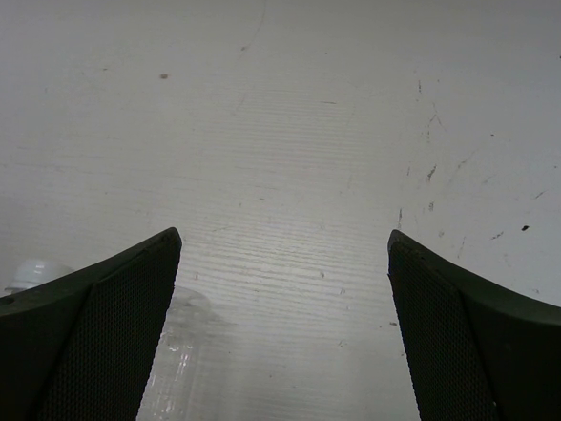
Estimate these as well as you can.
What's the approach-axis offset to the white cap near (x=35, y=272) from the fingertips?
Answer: 3.4 cm
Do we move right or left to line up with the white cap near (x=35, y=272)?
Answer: Left
